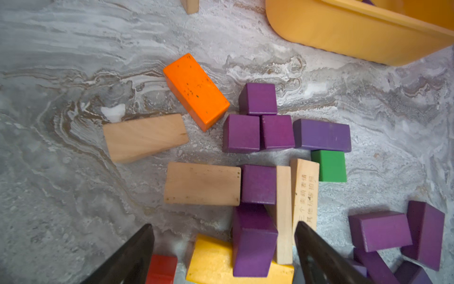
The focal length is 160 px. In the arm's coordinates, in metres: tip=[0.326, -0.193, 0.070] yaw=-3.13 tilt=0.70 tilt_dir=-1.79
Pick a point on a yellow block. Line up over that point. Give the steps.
Yellow block: at (210, 269)
Going straight down, the gripper lands at: (213, 209)
Error right in the image ≈ -0.003 m
Error up in the image ≈ -0.041 m
Image right, in the arm's axes = (cos(yaw), sin(yaw)) = (cos(-3.13), sin(-3.13)) = (-1.000, -0.012)
Image up, in the arm's axes = (-sin(yaw), cos(yaw)) = (0.012, -1.000)
Move = error right × image right + error up × image up = -0.003 × (-1.000, -0.012) + (-0.041) × (0.012, -1.000) = (0.003, 0.041) m
New position = tip + move = (0.326, -0.193) + (0.003, 0.041) = (0.329, -0.152) m
Length of the move = √(0.003² + 0.041²) = 0.041 m
Lined up before moving (within 0.02 m)? 0.041 ≥ 0.02, so no
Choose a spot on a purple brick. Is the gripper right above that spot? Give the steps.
Purple brick: at (254, 238)
Going straight down, the gripper lands at: (213, 209)
Error right in the image ≈ 0.027 m
Error up in the image ≈ -0.014 m
Image right, in the arm's axes = (cos(yaw), sin(yaw)) = (cos(-3.13), sin(-3.13)) = (-1.000, -0.012)
Image up, in the arm's axes = (-sin(yaw), cos(yaw)) = (0.012, -1.000)
Move = error right × image right + error up × image up = 0.027 × (-1.000, -0.012) + (-0.014) × (0.012, -1.000) = (-0.027, 0.014) m
New position = tip + move = (0.326, -0.193) + (-0.027, 0.014) = (0.299, -0.179) m
Length of the move = √((-0.027)² + 0.014²) = 0.030 m
Lined up (within 0.02 m)? 0.030 ≥ 0.02, so no
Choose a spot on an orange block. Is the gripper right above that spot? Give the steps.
Orange block: at (193, 88)
Going straight down, the gripper lands at: (213, 209)
Error right in the image ≈ -0.022 m
Error up in the image ≈ 0.099 m
Image right, in the arm's axes = (cos(yaw), sin(yaw)) = (cos(-3.13), sin(-3.13)) = (-1.000, -0.012)
Image up, in the arm's axes = (-sin(yaw), cos(yaw)) = (0.012, -1.000)
Move = error right × image right + error up × image up = -0.022 × (-1.000, -0.012) + 0.099 × (0.012, -1.000) = (0.023, -0.099) m
New position = tip + move = (0.326, -0.193) + (0.023, -0.099) = (0.349, -0.292) m
Length of the move = √(0.023² + (-0.099)²) = 0.102 m
Lined up (within 0.02 m)? 0.102 ≥ 0.02, so no
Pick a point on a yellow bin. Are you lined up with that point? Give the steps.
Yellow bin: at (391, 33)
Going straight down, the gripper lands at: (213, 209)
Error right in the image ≈ 0.176 m
Error up in the image ≈ 0.162 m
Image right, in the arm's axes = (cos(yaw), sin(yaw)) = (cos(-3.13), sin(-3.13)) = (-1.000, -0.012)
Image up, in the arm's axes = (-sin(yaw), cos(yaw)) = (0.012, -1.000)
Move = error right × image right + error up × image up = 0.176 × (-1.000, -0.012) + 0.162 × (0.012, -1.000) = (-0.174, -0.164) m
New position = tip + move = (0.326, -0.193) + (-0.174, -0.164) = (0.152, -0.357) m
Length of the move = √((-0.174)² + (-0.164)²) = 0.239 m
Lined up (within 0.02 m)? 0.239 ≥ 0.02, so no
